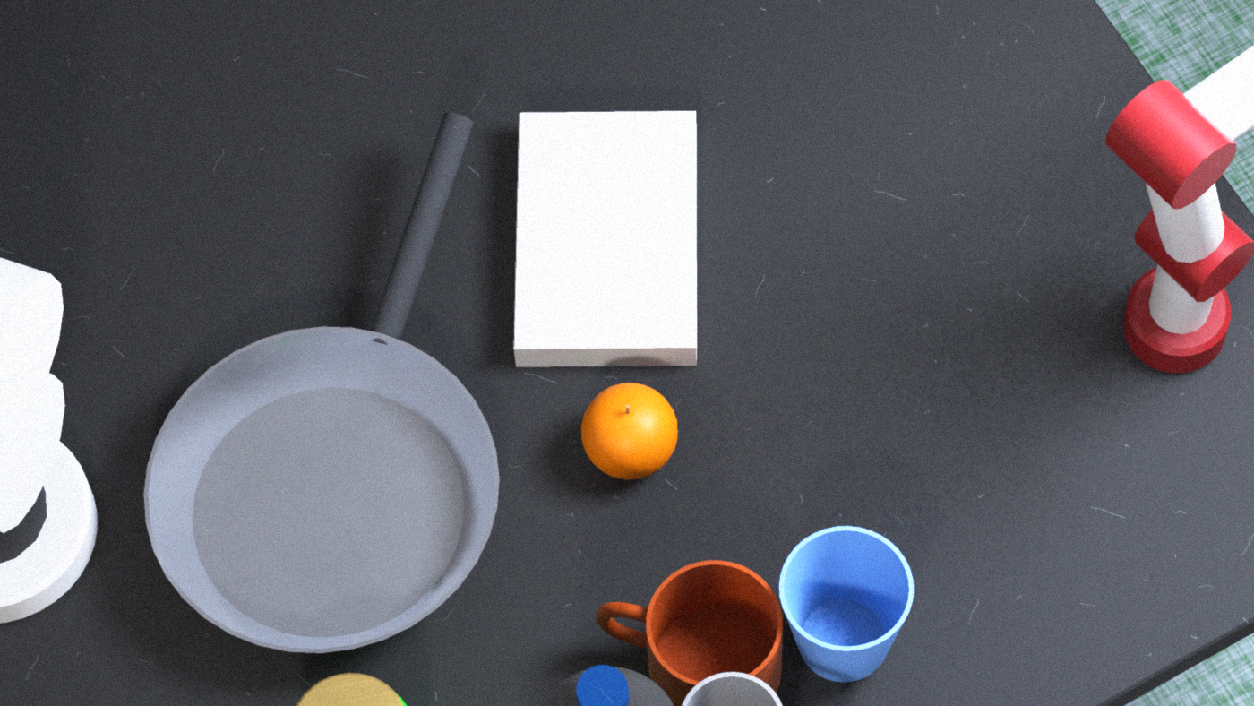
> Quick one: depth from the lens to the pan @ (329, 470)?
8.2 feet
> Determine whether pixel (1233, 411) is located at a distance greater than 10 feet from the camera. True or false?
false
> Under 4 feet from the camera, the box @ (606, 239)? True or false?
false
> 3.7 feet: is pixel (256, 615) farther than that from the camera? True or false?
true
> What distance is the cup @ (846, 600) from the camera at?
8.0 feet
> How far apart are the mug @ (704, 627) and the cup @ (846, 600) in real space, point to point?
0.3 feet
